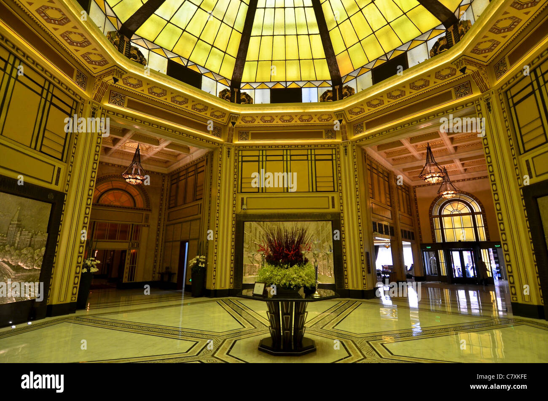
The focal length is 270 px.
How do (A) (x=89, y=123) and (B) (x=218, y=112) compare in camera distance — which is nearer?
(A) (x=89, y=123)

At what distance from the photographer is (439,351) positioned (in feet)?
10.6

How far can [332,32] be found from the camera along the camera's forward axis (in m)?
8.38

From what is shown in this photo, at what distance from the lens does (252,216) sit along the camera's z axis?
891 centimetres

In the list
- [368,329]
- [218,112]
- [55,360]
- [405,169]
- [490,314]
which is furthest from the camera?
[405,169]

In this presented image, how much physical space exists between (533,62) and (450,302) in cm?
583

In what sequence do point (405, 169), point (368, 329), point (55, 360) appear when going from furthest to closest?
point (405, 169), point (368, 329), point (55, 360)

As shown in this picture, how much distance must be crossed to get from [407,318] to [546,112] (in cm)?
468

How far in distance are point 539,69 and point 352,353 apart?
6361 millimetres

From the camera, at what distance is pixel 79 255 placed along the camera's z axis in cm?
601

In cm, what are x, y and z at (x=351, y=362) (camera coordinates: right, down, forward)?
(81, 169, 283)

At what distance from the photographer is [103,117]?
22.3 ft

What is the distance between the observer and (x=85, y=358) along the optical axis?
117 inches

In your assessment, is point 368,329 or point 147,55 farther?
point 147,55

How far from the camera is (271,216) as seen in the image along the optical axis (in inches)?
350

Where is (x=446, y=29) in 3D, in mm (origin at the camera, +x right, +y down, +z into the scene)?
(4276, -4240, 6707)

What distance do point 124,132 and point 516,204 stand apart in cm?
1117

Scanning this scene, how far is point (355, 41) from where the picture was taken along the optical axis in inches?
324

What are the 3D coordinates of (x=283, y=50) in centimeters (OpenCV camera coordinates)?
(29, -487, 880)

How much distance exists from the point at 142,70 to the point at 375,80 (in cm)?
652

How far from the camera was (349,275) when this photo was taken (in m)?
8.31

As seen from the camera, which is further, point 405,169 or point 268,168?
point 405,169

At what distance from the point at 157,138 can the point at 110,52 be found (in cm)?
408
